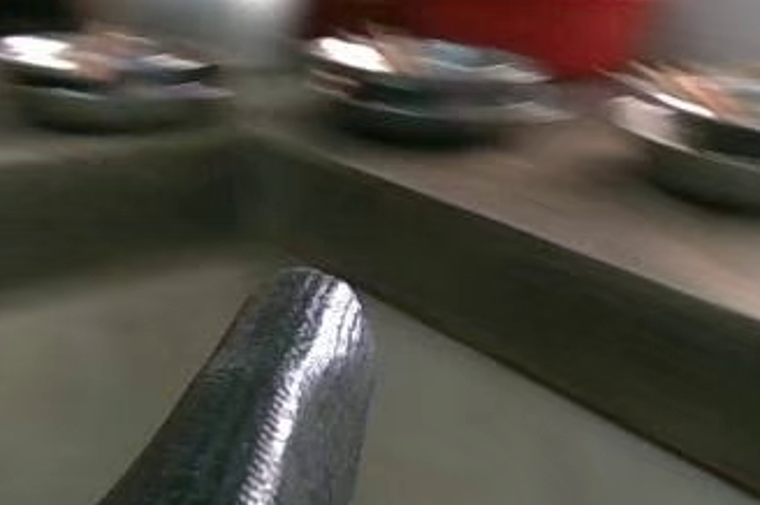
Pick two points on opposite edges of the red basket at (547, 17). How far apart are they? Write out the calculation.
Actual size ≈ 24.5 cm
Edge pixels: (399, 15), (649, 19)
Size in pixels = √((649 − 399)² + (19 − 15)²) = 250 px
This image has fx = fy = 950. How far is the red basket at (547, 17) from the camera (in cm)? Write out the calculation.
Distance from the camera = focal length × actual size / size in pixels = 950 × 24.5 / 250 = 93.1 cm
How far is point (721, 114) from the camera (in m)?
0.541
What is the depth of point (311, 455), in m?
0.073
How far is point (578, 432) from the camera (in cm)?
51.5
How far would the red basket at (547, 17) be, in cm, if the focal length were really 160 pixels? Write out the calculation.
Distance from the camera = focal length × actual size / size in pixels = 160 × 24.5 / 250 = 15.7 cm
